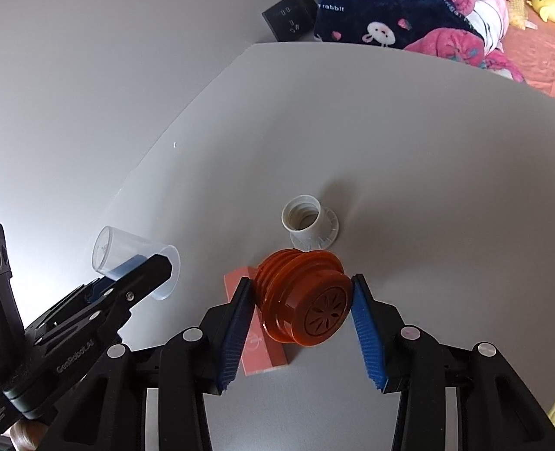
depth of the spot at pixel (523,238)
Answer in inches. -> Roughly 4 in
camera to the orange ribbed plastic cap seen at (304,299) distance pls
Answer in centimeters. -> Roughly 10 cm
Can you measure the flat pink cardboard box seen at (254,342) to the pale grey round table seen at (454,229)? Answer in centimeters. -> Roughly 13 cm
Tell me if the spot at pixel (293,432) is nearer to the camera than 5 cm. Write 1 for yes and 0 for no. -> 0
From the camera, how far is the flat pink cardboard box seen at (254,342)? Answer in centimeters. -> Roughly 14 cm
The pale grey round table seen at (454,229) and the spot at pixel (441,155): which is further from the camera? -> The spot at pixel (441,155)
